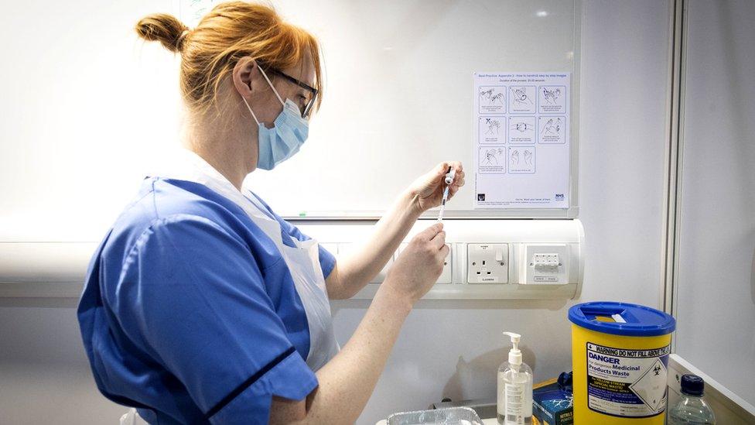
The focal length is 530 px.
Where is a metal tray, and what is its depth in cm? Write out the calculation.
Location: (436, 417)
Edges: (388, 418), (479, 416)
Size in pixels = √((479 - 388)² + (418 - 416)²) = 91 px
True size ≈ 19.6 cm
Distance from the camera = focal length · true size / size in pixels = 530 · 19.6 / 91 = 114.2 cm
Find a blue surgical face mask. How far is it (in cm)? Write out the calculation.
Location: (280, 133)
Edges: (271, 169), (286, 99)
Size in pixels = √((286 - 271)² + (169 - 99)²) = 72 px
True size ≈ 12.0 cm
Distance from the camera = focal length · true size / size in pixels = 530 · 12.0 / 72 = 88.3 cm
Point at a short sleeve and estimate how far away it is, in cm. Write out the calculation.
Location: (210, 320)
Edges: (145, 231), (268, 416)
Size in pixels = √((268 - 145)² + (416 - 231)²) = 222 px
True size ≈ 27.1 cm
Distance from the camera = focal length · true size / size in pixels = 530 · 27.1 / 222 = 64.7 cm
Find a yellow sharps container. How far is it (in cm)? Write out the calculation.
Location: (620, 362)
Edges: (618, 303), (620, 424)
Size in pixels = √((620 - 618)² + (424 - 303)²) = 121 px
True size ≈ 20.9 cm
Distance from the camera = focal length · true size / size in pixels = 530 · 20.9 / 121 = 91.5 cm
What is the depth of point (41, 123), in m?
1.246
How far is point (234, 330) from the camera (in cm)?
64.3
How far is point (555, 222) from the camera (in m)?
1.189
